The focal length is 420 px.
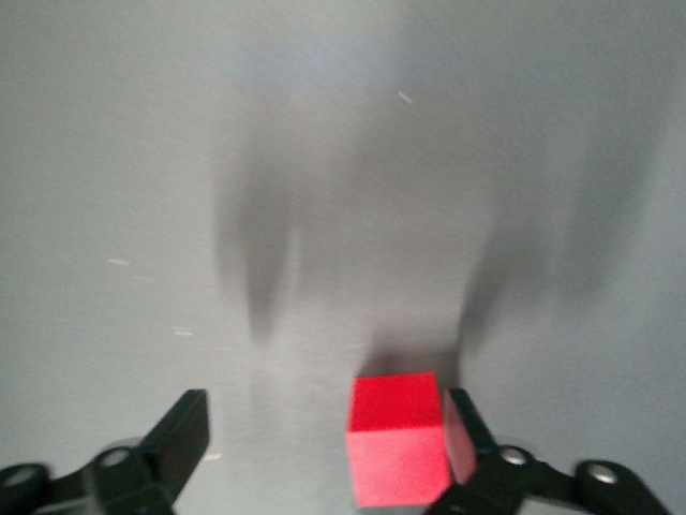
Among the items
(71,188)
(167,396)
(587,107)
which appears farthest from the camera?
(167,396)

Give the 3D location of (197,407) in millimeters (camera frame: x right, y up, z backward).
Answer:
(-51, -51, -141)

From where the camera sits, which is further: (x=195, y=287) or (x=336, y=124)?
(x=195, y=287)

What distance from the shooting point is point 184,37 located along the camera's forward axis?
0.147 meters

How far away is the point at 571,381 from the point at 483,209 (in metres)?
0.083

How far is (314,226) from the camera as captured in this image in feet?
0.535

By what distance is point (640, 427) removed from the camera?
0.176 m

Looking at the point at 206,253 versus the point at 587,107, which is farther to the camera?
the point at 206,253

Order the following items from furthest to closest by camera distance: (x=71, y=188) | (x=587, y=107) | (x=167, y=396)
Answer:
(x=167, y=396) > (x=71, y=188) > (x=587, y=107)

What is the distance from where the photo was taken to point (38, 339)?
189mm

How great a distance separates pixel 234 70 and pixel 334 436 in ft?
0.520

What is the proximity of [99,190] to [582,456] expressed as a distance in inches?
9.24

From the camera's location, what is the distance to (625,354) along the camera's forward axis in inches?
6.58

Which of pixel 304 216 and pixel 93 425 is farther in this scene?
pixel 93 425

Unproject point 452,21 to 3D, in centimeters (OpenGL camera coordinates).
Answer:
(3.6, 8.0, -13.9)

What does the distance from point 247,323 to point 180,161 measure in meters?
0.071

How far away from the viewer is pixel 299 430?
0.624 feet

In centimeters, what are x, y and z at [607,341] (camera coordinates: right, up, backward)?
(10.6, -3.3, -16.6)

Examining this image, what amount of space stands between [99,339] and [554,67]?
21.4 cm

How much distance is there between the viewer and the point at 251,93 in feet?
0.495

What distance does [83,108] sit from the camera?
158mm

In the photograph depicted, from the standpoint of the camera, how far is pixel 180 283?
0.573ft

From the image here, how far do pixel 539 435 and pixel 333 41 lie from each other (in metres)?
0.181
